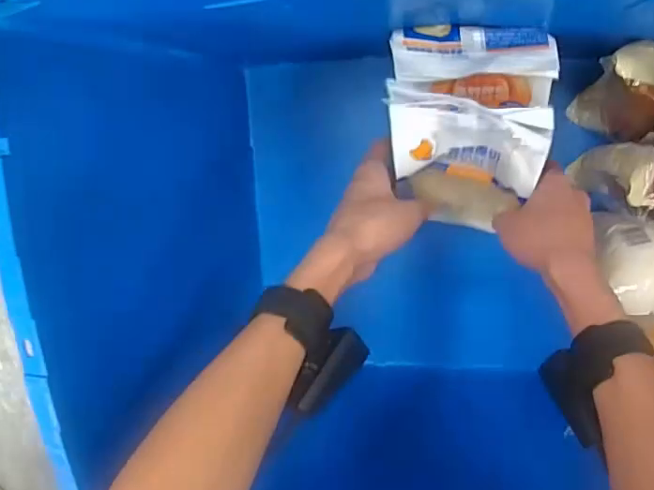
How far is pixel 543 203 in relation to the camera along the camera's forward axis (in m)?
0.406

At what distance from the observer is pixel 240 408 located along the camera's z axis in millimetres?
307

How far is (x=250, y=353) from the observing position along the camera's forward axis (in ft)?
1.071

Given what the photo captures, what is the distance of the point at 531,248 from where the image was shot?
379 millimetres

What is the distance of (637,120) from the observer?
1.355ft

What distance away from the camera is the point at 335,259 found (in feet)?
1.265

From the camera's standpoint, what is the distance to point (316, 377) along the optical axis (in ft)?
1.251

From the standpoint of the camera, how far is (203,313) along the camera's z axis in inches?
20.41
